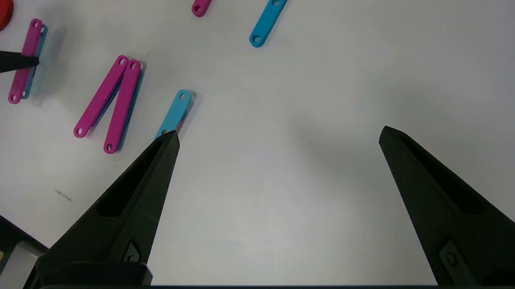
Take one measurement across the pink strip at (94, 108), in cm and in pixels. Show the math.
Physical span: about 12.9 cm
Edges: (77, 137), (126, 57)
Apparent span = sqrt((126 - 77)^2 + (137 - 57)^2) = 94 px
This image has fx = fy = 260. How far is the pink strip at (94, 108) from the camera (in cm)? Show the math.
Depth = focal length * physical span / apparent span = 260 * 12.9 / 94 = 35.7 cm
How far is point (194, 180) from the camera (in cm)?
31.6
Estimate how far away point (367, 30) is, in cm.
29.0
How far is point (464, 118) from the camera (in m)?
0.257
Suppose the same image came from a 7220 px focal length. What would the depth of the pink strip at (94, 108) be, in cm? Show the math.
Depth = focal length * physical span / apparent span = 7220 * 12.9 / 94 = 990.8 cm
